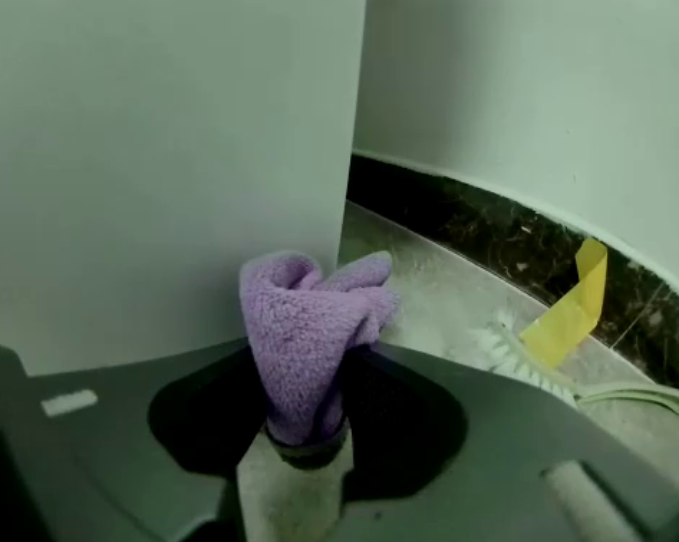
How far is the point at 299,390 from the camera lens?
0.270 ft

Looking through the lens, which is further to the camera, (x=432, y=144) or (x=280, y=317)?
(x=432, y=144)

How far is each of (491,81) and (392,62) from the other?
0.146m

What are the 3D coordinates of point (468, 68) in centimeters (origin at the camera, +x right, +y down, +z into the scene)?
(16.0, -22.1, 16.5)

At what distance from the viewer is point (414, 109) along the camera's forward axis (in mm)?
242

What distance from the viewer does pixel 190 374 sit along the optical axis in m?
0.055

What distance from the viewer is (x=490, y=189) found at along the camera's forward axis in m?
0.220

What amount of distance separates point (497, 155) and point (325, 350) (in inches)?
10.61

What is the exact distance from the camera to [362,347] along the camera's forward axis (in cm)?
9.2

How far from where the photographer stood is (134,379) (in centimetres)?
4.3

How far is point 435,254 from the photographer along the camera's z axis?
0.923 feet

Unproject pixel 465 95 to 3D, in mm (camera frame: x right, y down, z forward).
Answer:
(157, -195, 187)

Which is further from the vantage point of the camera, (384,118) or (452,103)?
(384,118)

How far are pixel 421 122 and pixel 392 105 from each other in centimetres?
5.6

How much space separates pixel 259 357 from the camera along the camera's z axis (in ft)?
0.264

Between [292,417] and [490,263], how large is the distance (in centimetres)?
27.5

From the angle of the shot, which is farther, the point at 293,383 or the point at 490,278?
the point at 490,278
